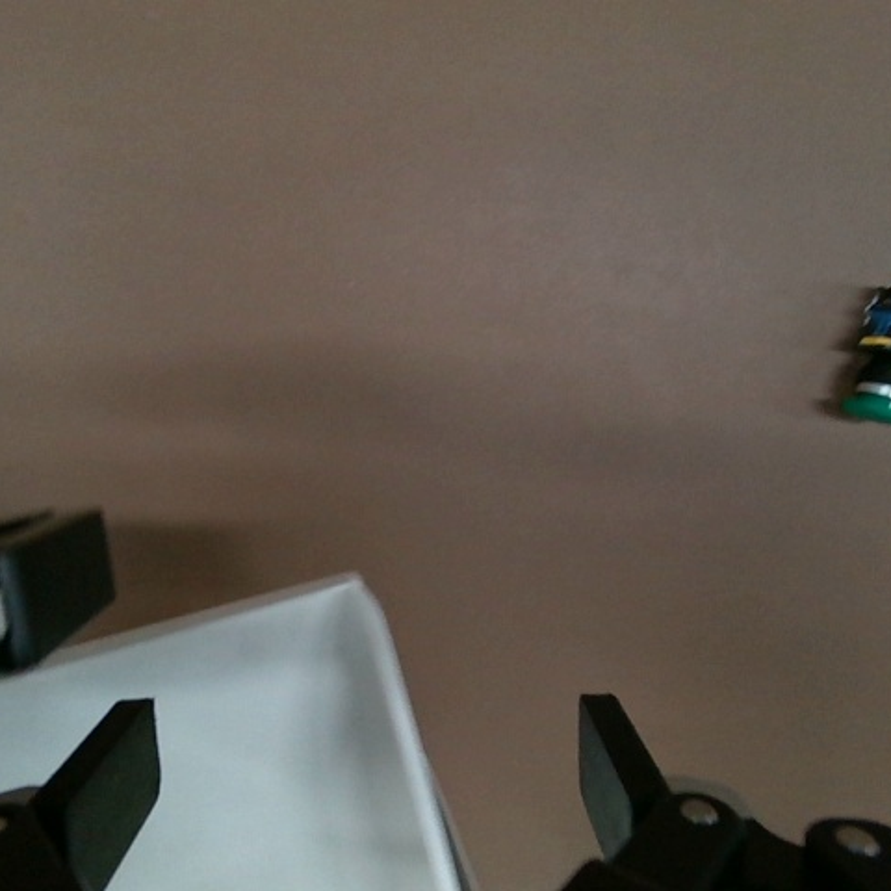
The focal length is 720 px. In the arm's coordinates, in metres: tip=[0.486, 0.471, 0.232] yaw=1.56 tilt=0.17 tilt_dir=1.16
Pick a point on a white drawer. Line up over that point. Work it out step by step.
White drawer: pixel (227, 724)
Going straight down, the gripper lands at: (344, 578)
Offset right in the picture ≈ -0.042 m
Offset up in the picture ≈ -0.052 m
Picture right, in the arm's axes = (cos(yaw), sin(yaw)) = (cos(1.56), sin(1.56)) = (0.011, 1.000)
Picture up, in the arm's axes = (-sin(yaw), cos(yaw)) = (-1.000, 0.011)
Move = offset right · picture right + offset up · picture up = -0.042 · (0.011, 1.000) + (-0.052) · (-1.000, 0.011) = (0.052, -0.043) m
Target = tip + move = (0.486, 0.471) + (0.052, -0.043) = (0.538, 0.428) m
Length of the move = √(0.052² + (-0.043)²) = 0.067 m
Lined up already (within 0.02 m)? 0.067 ≥ 0.02, so no
